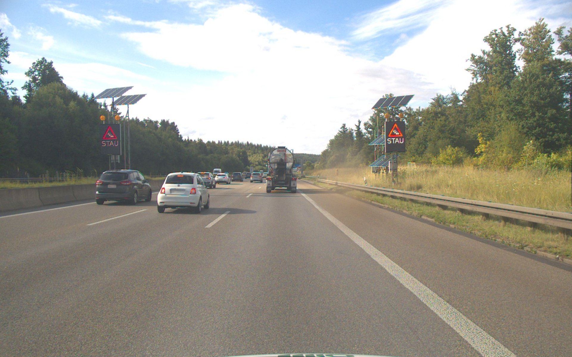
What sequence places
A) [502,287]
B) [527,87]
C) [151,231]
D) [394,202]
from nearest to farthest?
[502,287], [151,231], [394,202], [527,87]

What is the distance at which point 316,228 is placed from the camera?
13.6 metres

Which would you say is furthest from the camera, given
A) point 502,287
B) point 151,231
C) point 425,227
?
point 425,227

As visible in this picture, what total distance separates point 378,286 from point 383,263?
1.65 m

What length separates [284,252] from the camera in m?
9.31

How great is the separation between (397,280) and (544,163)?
30979mm

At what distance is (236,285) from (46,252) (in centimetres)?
472

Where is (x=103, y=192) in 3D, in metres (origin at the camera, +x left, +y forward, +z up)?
(8.21, 21.06, -0.71)

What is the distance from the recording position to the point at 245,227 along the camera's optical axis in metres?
13.7

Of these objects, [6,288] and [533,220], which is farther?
[533,220]

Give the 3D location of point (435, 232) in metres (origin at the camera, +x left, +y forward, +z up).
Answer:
(-3.87, 12.87, -1.45)

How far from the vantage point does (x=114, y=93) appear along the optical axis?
33.8 m

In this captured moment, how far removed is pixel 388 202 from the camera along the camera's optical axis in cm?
2402

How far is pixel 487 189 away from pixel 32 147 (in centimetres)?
6868

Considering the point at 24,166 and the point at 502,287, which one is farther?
the point at 24,166

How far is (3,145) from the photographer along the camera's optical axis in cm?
5830

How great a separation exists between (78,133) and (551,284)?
77522 millimetres

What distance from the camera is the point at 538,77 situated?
65185 millimetres

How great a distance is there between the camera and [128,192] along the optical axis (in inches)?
843

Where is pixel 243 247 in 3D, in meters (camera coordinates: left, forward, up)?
(0.98, 10.11, -1.43)

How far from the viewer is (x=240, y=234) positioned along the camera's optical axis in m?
12.1

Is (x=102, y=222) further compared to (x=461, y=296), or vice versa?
(x=102, y=222)

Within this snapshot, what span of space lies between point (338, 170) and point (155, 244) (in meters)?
63.3
